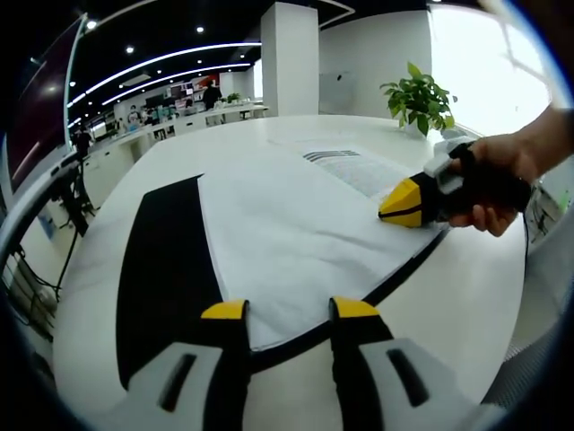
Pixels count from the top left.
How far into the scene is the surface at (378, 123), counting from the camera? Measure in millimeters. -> It's about 903 mm away.
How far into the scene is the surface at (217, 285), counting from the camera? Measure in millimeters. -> It's about 136 mm away.
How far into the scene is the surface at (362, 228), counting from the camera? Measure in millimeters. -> It's about 177 mm away.
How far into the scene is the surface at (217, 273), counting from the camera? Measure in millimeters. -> It's about 145 mm away.
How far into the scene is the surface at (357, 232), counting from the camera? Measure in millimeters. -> It's about 173 mm away.
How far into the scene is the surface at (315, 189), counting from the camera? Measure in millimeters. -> It's about 240 mm away.
